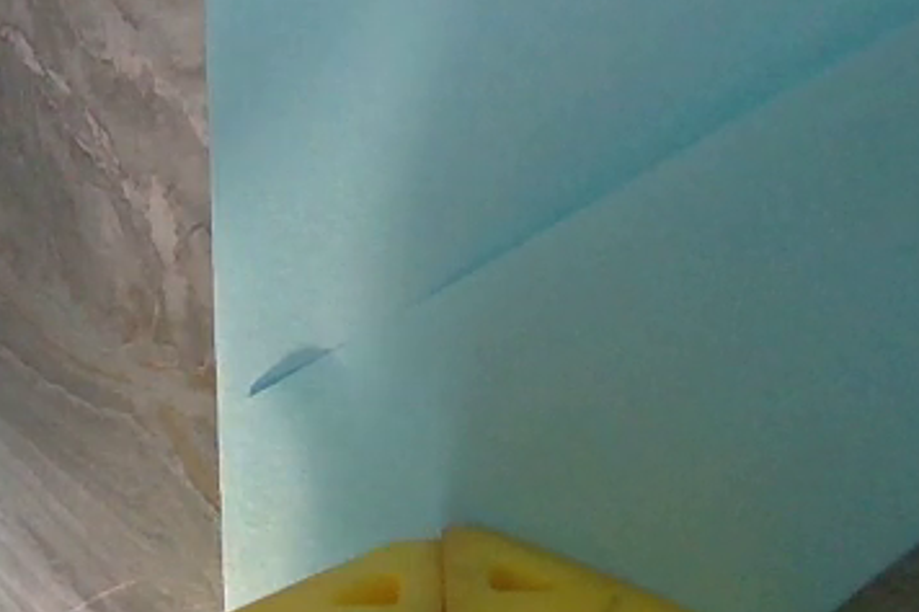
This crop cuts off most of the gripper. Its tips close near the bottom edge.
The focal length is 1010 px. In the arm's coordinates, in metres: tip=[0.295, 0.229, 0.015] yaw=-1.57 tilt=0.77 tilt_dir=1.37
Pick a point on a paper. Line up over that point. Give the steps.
Paper: pixel (690, 228)
Going straight down, the gripper lands at: (459, 574)
Gap right in the image: about 0.023 m
Gap up in the image: about 0.040 m
Image right, in the arm's axes = (cos(yaw), sin(yaw)) = (cos(-1.57), sin(-1.57)) = (0.001, -1.000)
Image up, in the arm's axes = (-sin(yaw), cos(yaw)) = (1.000, 0.001)
Move = gap right * image right + gap up * image up = 0.023 * (0.001, -1.000) + 0.040 * (1.000, 0.001) = (0.040, -0.023) m
Target = tip + move = (0.295, 0.229) + (0.040, -0.023) = (0.335, 0.206) m
Distance to move = sqrt(0.040^2 + (-0.023)^2) = 0.046 m
Lined up to begin with (within 0.02 m)? 0.046 >= 0.02, so no
